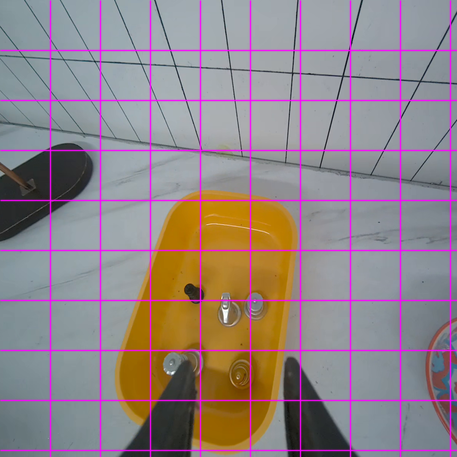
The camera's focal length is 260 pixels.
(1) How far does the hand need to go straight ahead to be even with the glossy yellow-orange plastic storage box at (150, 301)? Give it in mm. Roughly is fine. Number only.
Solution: 172
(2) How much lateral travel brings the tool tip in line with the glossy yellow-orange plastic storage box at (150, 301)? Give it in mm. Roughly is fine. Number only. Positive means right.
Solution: -104
